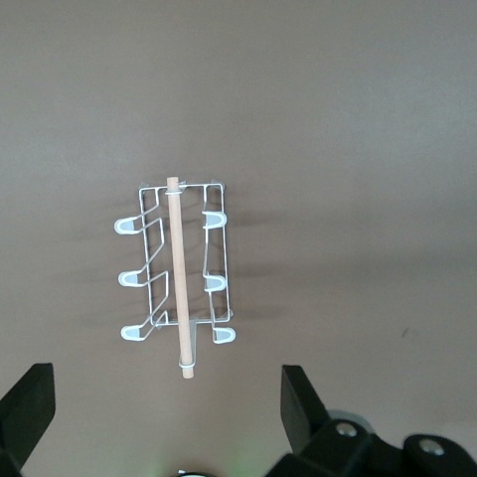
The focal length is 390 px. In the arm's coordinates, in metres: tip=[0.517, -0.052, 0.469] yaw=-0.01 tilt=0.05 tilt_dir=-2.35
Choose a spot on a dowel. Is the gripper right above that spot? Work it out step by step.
Dowel: pixel (172, 181)
Where the gripper would land: (196, 244)
Gap right in the picture ≈ -0.021 m
Gap up in the picture ≈ 0.097 m
Picture right, in the arm's axes = (cos(yaw), sin(yaw)) = (cos(-0.01), sin(-0.01)) = (1.000, -0.010)
Picture up, in the arm's axes = (-sin(yaw), cos(yaw)) = (0.010, 1.000)
Move = gap right × picture right + gap up × picture up = -0.021 × (1.000, -0.010) + 0.097 × (0.010, 1.000) = (-0.020, 0.097) m
Goal = tip + move = (0.517, -0.052) + (-0.020, 0.097) = (0.497, 0.045) m
Length of the move = √((-0.020)² + 0.097²) = 0.099 m
Lined up (within 0.02 m)? 0.099 ≥ 0.02, so no
